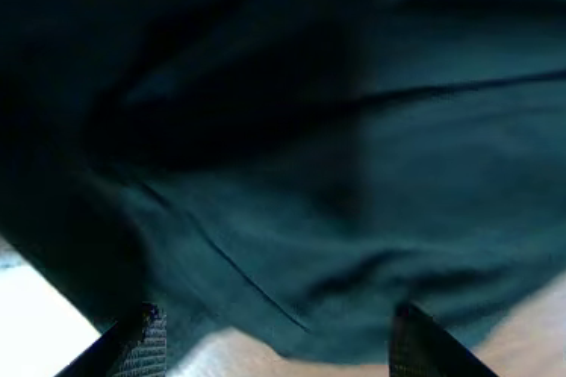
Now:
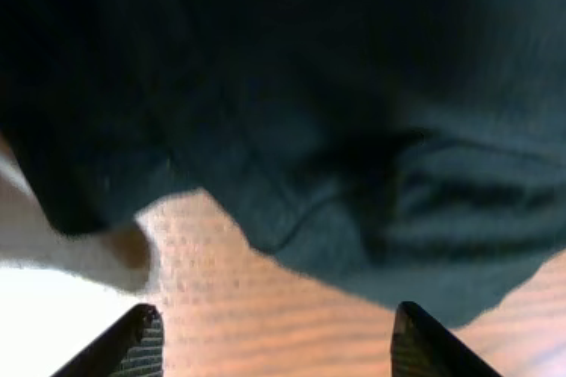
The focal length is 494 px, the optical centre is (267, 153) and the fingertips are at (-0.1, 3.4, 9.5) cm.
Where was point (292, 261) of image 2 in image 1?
[311, 358]
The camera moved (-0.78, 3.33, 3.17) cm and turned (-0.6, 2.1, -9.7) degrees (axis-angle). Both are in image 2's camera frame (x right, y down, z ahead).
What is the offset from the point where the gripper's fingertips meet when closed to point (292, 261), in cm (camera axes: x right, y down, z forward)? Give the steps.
Same point in image 1: (311, 358)
Lens distortion: small
Corrected for the turn = (311, 358) rotated by (0.6, -2.1, 9.7) degrees = (258, 355)
Shift in y = 355 - 261 = 94 px
Pixels from centre = 355 - 153 = 202 px
Depth = (focal length · move down - pixels from centre · move ahead) / shift = (494 · 3.33 - 202 · 3.17) / 94 = (1645.02 - 640.34) / 94 = 1004.68 / 94 = 10.7 cm
Right of the camera = (x - centre x) · depth / focal length = (292 - 267) · 10.7 / 494 = 0.5 cm
Down from the camera = (y - centre y) · depth / focal length = (261 - 153) · 10.7 / 494 = 2.3 cm
From the fingertips = (right, down, depth) - fingertips = (0.5, 2.3, 10.7) - (-0.1, 3.4, 9.5) = (0.6, -1.1, 1.2) cm
Between the fingers? no
